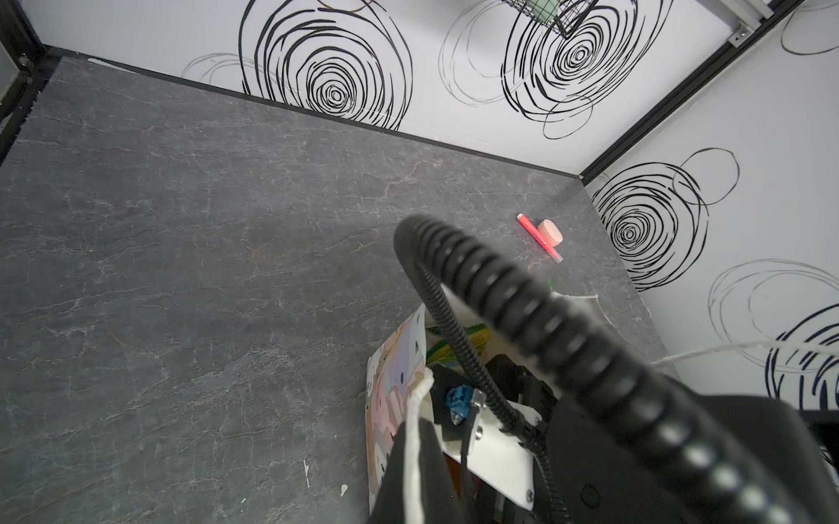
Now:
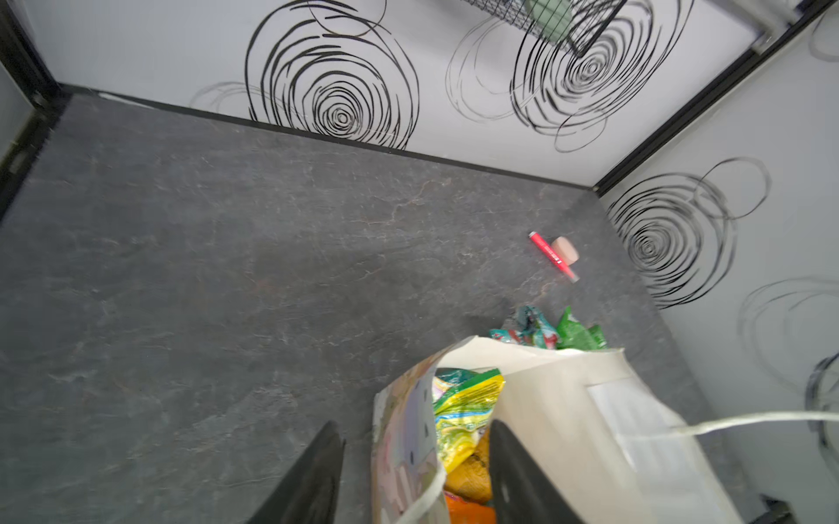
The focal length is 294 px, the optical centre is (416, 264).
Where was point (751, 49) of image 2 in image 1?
[728, 42]
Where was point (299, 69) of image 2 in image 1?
[293, 43]
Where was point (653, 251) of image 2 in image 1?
[633, 237]
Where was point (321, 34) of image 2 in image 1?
[317, 8]
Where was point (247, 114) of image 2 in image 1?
[240, 87]
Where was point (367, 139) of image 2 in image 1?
[361, 118]
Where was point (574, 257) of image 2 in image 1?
[559, 239]
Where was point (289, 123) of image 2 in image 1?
[282, 99]
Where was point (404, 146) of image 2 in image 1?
[397, 126]
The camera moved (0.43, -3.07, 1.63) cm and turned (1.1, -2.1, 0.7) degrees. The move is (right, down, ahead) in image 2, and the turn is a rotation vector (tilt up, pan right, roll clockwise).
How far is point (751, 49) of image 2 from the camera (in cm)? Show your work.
In image 1: (728, 42)
Lens distortion: small, but non-square pixels can throw off triangulation
Depth ≈ 59.1 cm
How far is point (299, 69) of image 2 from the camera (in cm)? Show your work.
In image 1: (293, 43)
Lens distortion: small, but non-square pixels can throw off triangulation
Depth ≈ 50.0 cm
